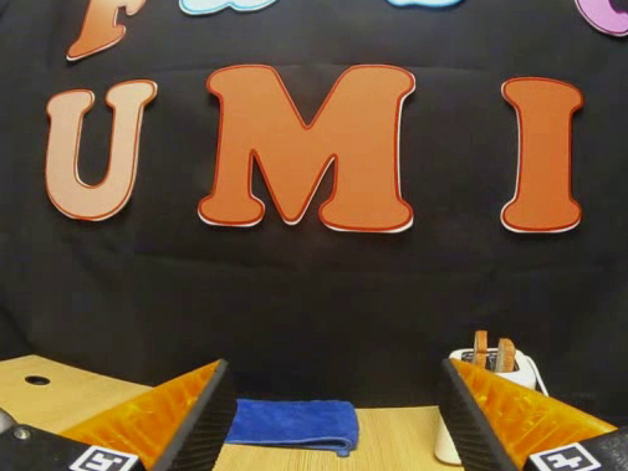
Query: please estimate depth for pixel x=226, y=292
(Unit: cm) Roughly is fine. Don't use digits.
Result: sixty-six centimetres
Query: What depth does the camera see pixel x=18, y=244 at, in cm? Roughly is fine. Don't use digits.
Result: sixty-nine centimetres
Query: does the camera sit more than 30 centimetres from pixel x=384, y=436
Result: yes
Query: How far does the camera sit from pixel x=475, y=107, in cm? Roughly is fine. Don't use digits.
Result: fifty-seven centimetres
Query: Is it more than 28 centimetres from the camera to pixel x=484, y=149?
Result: yes
